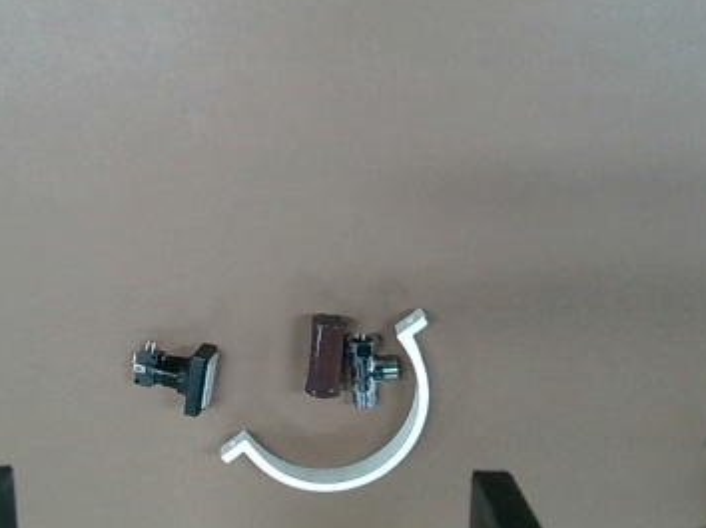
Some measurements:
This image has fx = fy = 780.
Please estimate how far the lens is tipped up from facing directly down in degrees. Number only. 15
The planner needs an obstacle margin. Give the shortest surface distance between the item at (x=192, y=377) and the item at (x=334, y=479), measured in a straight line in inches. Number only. 1.4
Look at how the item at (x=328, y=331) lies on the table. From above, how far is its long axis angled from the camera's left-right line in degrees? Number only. 85
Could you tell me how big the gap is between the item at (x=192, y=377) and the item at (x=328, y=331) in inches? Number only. 2.8
